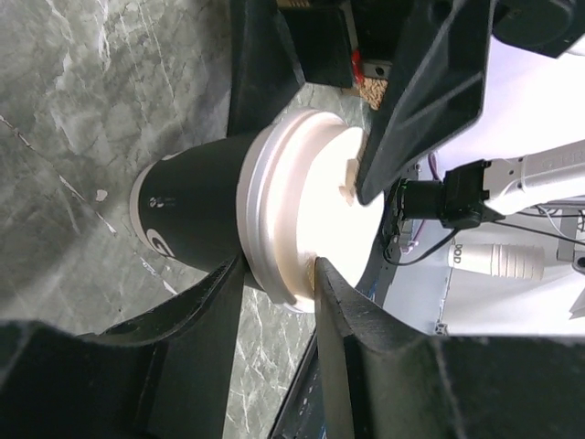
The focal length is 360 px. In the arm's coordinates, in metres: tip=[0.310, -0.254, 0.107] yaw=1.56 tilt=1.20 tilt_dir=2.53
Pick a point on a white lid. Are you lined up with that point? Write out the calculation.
White lid: pixel (302, 214)
Spot straight below the gripper: (190, 255)
Error right in the image ≈ -0.007 m (measured parallel to the ground, though from here the point appears right of the landing spot)
Error up in the image ≈ 0.020 m
Image right, in the arm's axes = (cos(yaw), sin(yaw)) = (cos(1.56), sin(1.56)) = (0.011, 1.000)
Image up, in the arm's axes = (-sin(yaw), cos(yaw)) = (-1.000, 0.011)
Move = error right × image right + error up × image up = -0.007 × (0.011, 1.000) + 0.020 × (-1.000, 0.011) = (-0.020, -0.007) m
Goal = tip + move = (0.310, -0.254) + (-0.020, -0.007) = (0.290, -0.261) m
Length of the move = √((-0.020)² + (-0.007)²) = 0.021 m
Lined up (within 0.02 m)? 0.021 ≥ 0.02, so no
